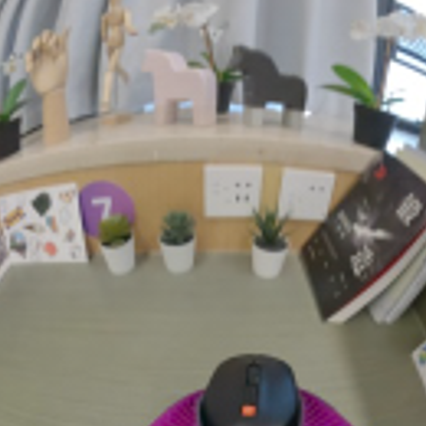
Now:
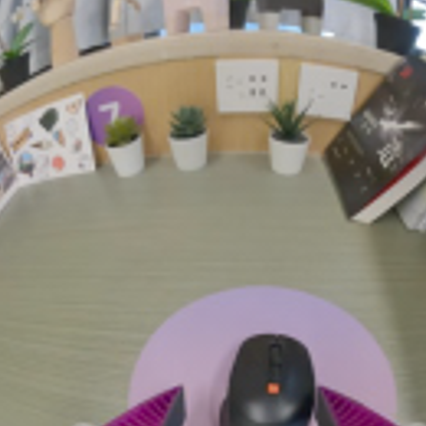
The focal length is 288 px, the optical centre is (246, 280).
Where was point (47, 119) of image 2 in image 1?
[40, 202]
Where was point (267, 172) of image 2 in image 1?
[248, 274]
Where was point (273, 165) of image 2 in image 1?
[254, 267]
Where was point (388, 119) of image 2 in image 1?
[361, 224]
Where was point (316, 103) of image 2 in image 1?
[295, 207]
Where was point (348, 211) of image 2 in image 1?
[324, 313]
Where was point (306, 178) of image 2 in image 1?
[285, 280]
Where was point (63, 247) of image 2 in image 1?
[66, 343]
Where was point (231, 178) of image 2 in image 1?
[217, 282]
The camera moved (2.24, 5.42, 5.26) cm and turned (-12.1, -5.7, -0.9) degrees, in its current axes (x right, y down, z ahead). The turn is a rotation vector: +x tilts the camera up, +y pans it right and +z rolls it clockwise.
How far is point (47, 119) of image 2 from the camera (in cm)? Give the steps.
Match in image 1: (40, 202)
Lens distortion: too large to triangulate
Depth ≈ 34.9 cm
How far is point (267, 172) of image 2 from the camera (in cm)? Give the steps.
Match in image 1: (248, 274)
Lens distortion: too large to triangulate
Depth ≈ 41.4 cm
